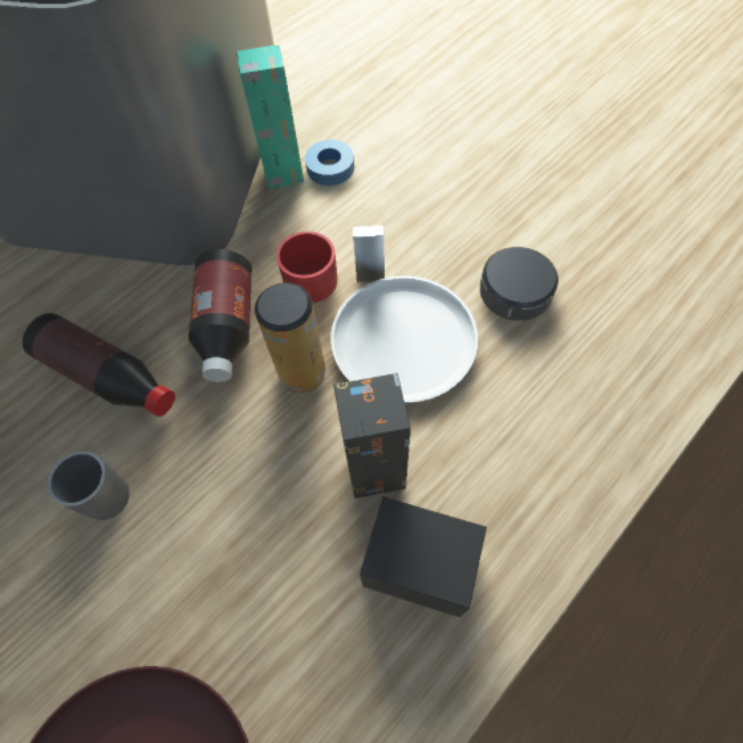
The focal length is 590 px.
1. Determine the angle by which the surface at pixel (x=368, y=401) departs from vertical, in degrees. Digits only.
90
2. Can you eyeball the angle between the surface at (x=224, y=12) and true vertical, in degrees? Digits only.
0
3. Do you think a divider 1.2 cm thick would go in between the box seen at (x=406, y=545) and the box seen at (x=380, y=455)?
Yes.
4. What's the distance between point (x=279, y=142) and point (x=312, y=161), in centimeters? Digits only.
6.6
